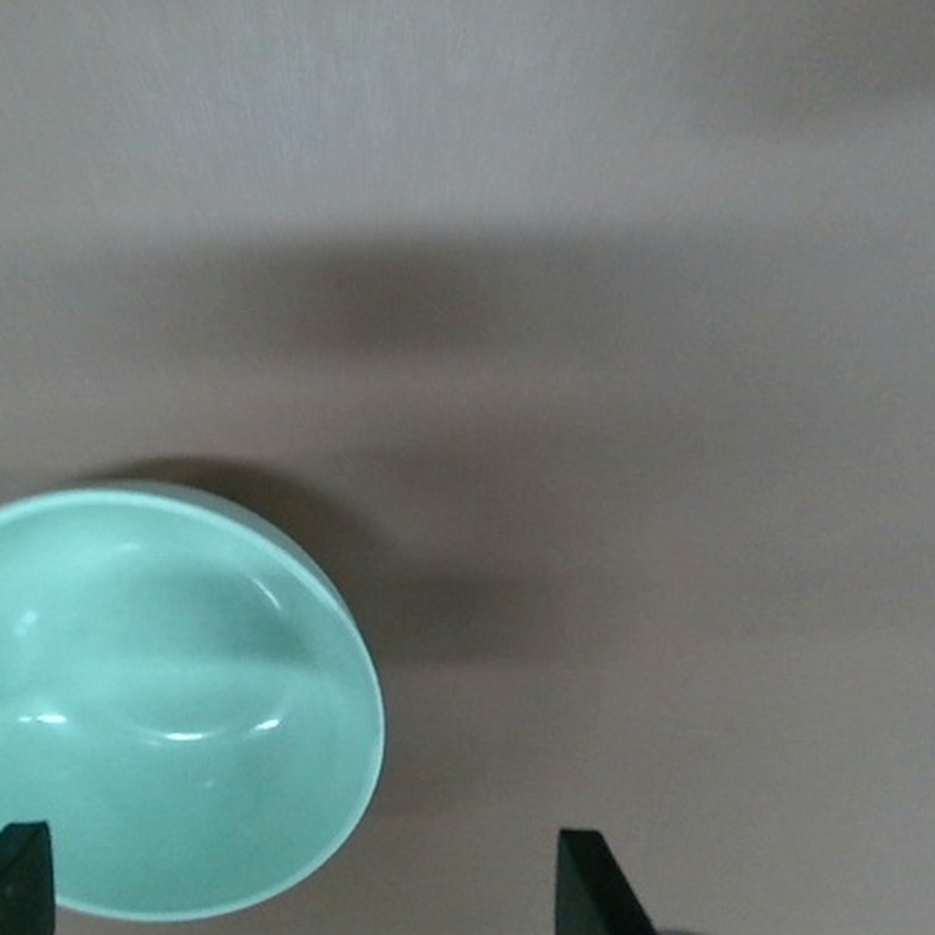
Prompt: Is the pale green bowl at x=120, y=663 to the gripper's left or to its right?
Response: left

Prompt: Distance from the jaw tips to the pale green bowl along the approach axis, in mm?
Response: 110

